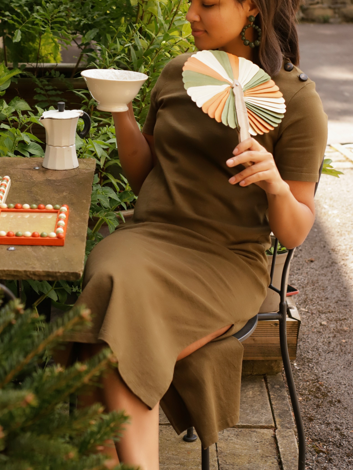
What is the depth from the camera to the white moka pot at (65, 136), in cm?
206.6
